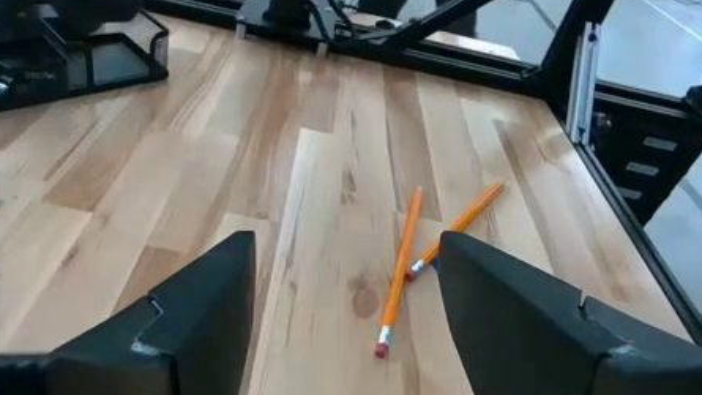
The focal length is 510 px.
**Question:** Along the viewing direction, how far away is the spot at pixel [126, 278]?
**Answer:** 12.5 inches

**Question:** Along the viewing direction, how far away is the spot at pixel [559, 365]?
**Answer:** 2.7 inches

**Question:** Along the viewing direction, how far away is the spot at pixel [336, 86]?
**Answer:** 23.6 inches

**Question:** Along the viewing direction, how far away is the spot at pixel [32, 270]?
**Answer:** 11.9 inches

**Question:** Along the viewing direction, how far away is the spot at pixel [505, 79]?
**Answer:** 27.5 inches

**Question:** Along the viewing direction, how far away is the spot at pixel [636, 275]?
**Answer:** 17.8 inches

